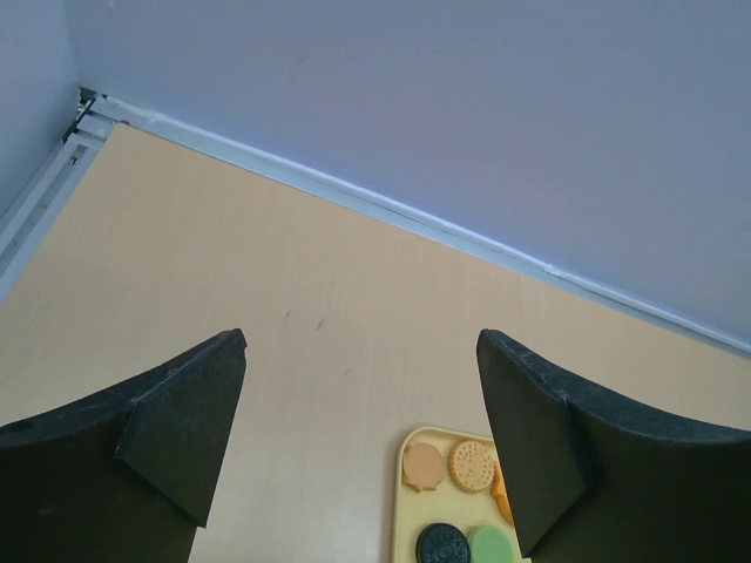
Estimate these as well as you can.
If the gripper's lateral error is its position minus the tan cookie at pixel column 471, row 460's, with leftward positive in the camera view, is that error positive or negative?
positive

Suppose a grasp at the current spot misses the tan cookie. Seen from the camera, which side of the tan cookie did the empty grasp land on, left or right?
left

